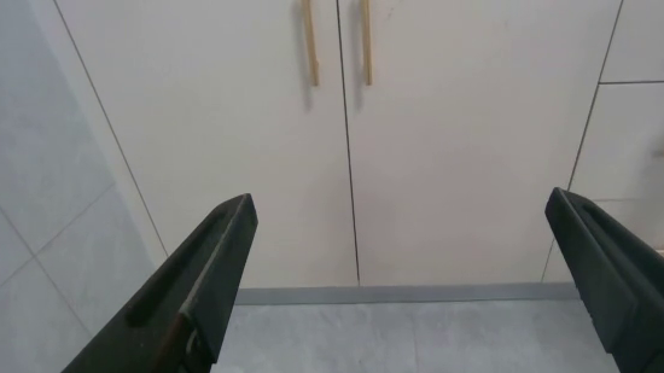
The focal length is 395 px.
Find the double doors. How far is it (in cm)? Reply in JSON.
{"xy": [339, 123], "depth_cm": 67.2}
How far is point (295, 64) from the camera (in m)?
0.611
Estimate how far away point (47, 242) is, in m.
0.569
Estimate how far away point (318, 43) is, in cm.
59.5
